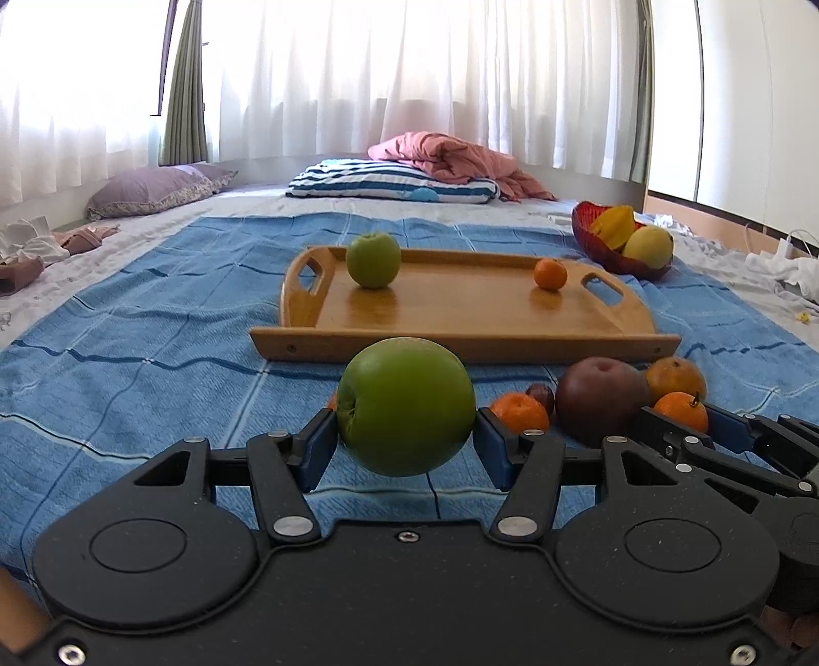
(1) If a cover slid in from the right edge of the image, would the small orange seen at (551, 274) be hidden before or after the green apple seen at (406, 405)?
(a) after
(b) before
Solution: (b)
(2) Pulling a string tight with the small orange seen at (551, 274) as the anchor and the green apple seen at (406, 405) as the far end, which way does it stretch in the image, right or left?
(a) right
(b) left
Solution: (b)
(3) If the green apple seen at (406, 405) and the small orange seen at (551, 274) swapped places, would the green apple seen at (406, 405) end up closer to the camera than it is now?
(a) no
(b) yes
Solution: (a)
